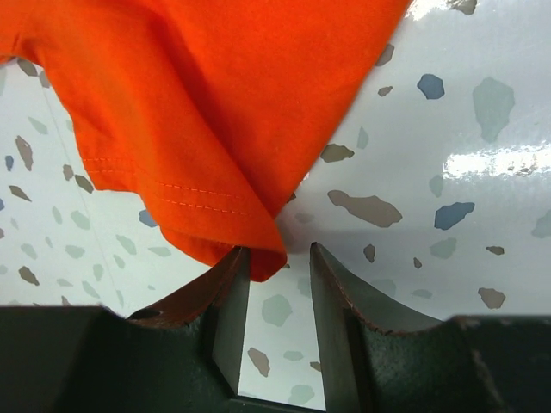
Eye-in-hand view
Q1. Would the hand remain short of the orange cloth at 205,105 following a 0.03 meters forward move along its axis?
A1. Yes

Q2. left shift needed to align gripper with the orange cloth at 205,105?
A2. Yes

